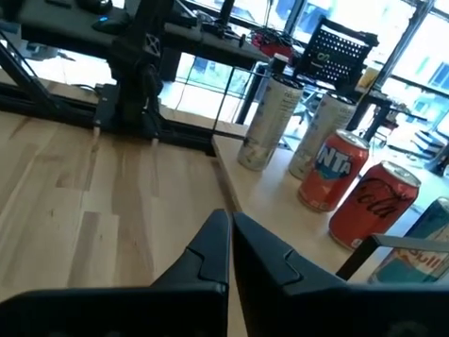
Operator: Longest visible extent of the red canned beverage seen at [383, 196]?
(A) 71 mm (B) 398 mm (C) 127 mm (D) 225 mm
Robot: C
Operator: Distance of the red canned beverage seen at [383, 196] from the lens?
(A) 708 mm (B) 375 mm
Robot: B
